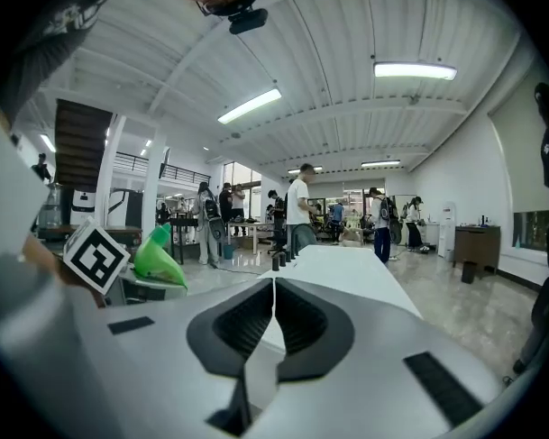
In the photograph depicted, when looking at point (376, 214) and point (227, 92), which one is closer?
point (227, 92)

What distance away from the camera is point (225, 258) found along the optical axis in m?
2.801

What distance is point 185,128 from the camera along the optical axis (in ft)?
7.452

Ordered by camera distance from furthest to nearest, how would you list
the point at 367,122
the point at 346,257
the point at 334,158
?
the point at 334,158 → the point at 367,122 → the point at 346,257

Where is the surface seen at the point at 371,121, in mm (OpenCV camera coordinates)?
(1966, -1945, 1997)

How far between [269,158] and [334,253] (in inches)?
150.34

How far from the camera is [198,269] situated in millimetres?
2066

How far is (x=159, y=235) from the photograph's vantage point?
19.1cm

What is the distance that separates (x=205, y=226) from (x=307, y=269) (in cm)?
216.5

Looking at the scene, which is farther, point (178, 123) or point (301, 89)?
point (178, 123)

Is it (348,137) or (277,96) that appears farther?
(348,137)

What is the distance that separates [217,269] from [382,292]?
7.661 ft

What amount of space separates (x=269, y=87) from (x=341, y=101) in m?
1.211

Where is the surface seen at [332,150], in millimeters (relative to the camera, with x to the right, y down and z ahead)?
(1641, -1953, 3411)

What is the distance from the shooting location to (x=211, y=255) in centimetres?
242.9

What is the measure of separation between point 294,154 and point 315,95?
220.6cm

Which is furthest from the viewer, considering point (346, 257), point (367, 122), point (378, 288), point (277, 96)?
point (367, 122)

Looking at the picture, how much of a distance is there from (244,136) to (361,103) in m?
2.443

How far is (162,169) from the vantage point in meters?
2.542

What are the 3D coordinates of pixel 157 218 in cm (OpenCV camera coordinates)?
(-432.0, 1.1, 409.4)

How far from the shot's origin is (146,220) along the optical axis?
6.117 ft

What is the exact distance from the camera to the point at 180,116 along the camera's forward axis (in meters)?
1.985

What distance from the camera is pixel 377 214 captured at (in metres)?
2.264
